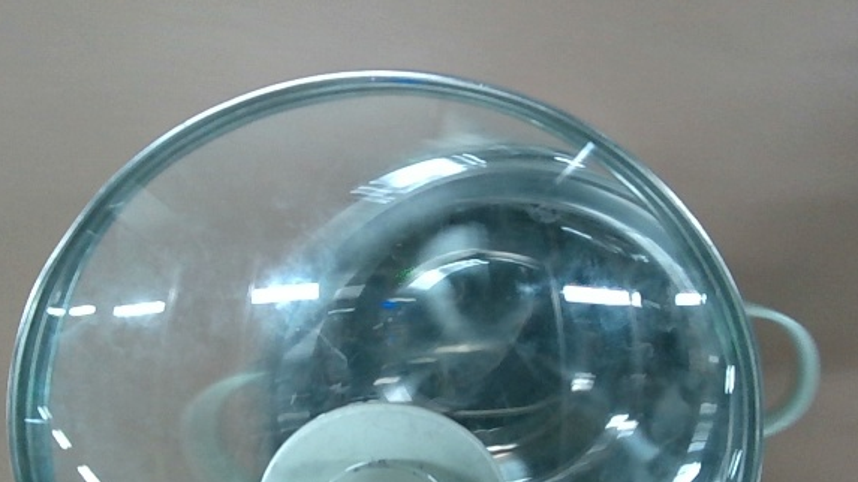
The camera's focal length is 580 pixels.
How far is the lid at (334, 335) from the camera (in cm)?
19.8
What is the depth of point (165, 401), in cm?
22.4
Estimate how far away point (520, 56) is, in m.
0.355
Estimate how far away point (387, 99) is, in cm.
18.0
